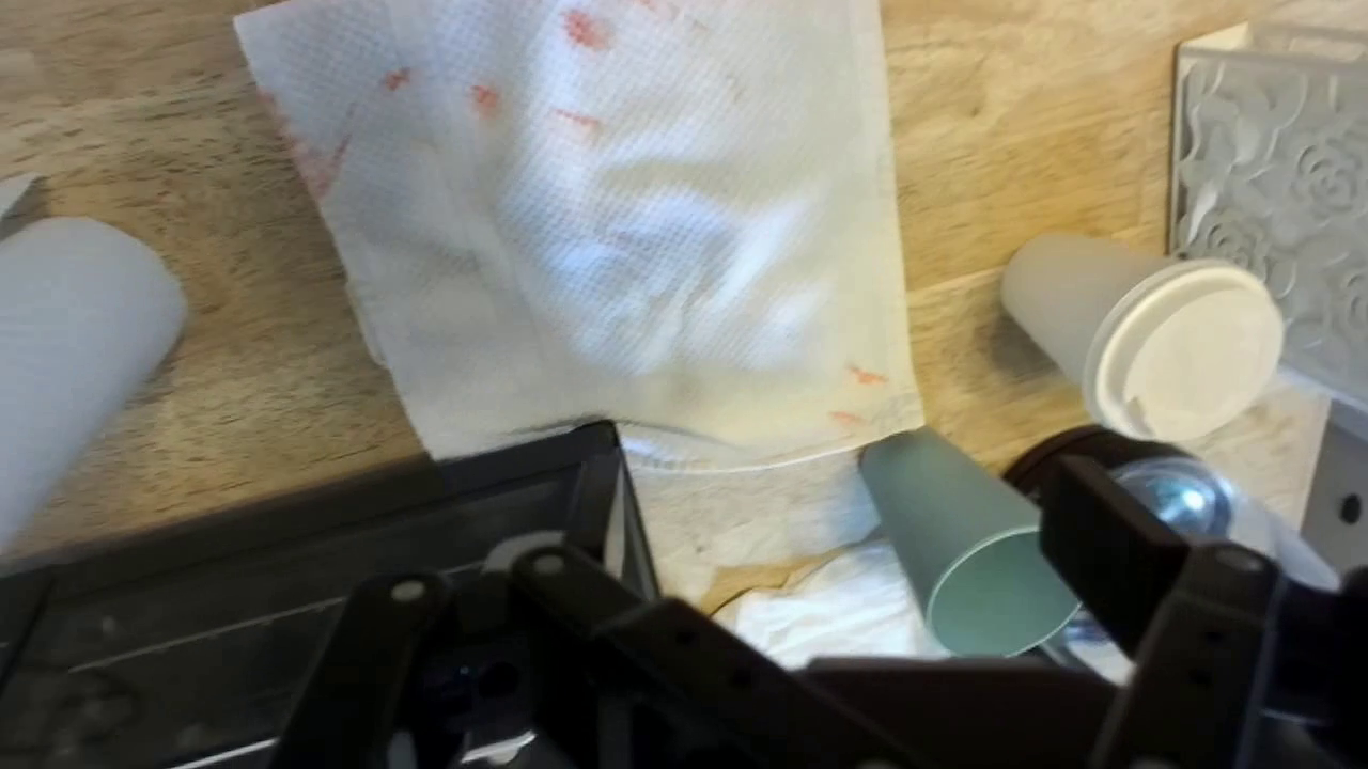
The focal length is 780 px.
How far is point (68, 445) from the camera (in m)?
0.286
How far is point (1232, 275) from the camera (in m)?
0.346
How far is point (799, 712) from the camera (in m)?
0.077
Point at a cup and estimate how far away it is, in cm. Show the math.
Position in the image: (1156, 327)
Endpoints: (1122, 433), (1152, 255)
Span in the image = sqrt((1152 - 1122)**2 + (433 - 255)**2) = 181 px
Physical span ~ 8.5 cm
Depth = focal length * physical span / span in the image = 780 * 8.5 / 181 = 36.6 cm
